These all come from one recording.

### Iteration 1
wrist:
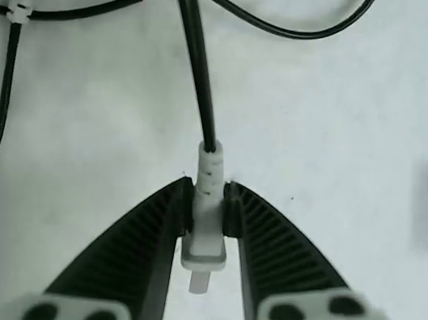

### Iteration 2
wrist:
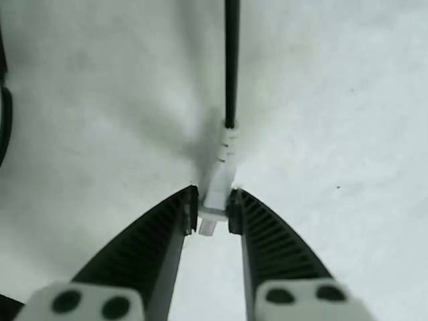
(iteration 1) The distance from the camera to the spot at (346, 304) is 8cm.
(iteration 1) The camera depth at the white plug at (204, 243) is 13cm.
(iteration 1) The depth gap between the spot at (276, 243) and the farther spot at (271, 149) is 8cm.
